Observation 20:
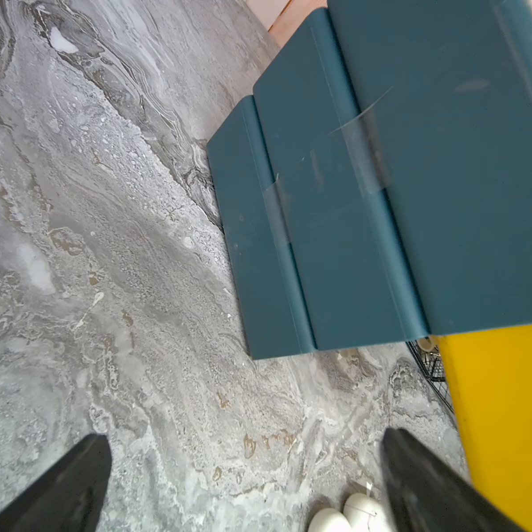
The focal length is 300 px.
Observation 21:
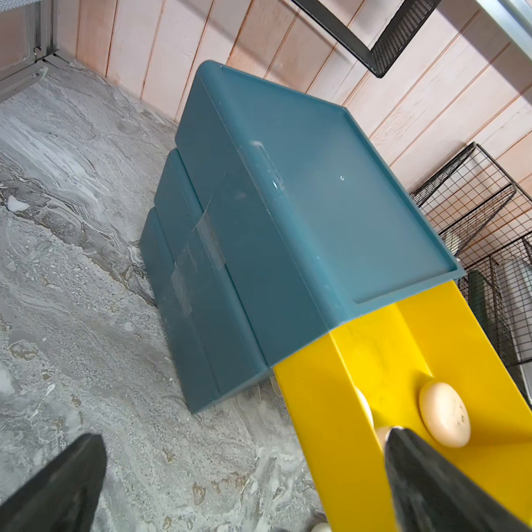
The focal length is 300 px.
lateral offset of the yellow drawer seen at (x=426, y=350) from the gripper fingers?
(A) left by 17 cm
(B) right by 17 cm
B
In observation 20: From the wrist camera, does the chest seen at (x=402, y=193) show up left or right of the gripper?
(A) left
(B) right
B
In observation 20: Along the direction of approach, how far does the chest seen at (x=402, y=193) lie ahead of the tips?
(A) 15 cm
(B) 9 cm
B
